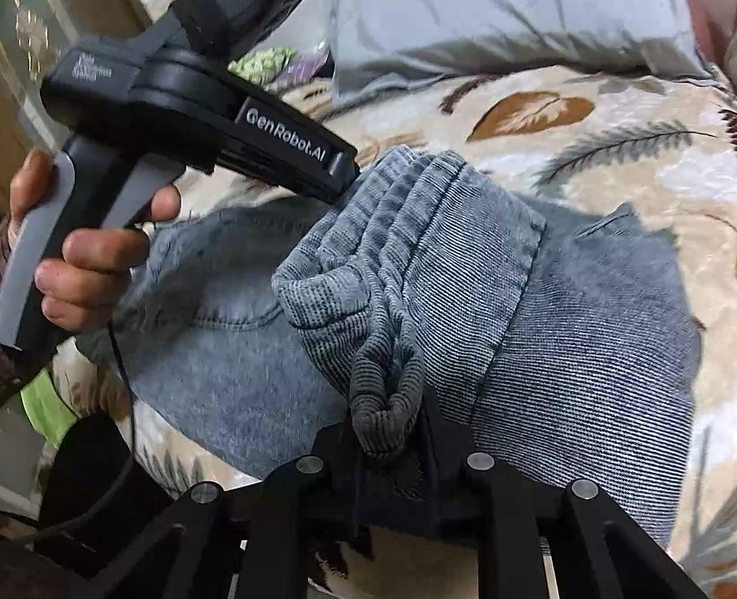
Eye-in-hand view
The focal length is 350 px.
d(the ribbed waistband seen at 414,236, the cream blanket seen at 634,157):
25.4 cm
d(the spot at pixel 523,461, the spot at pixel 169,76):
15.9 cm
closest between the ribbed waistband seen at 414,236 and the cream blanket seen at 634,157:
The ribbed waistband
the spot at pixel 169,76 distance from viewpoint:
7.3 cm
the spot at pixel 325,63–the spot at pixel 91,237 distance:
75.3 cm
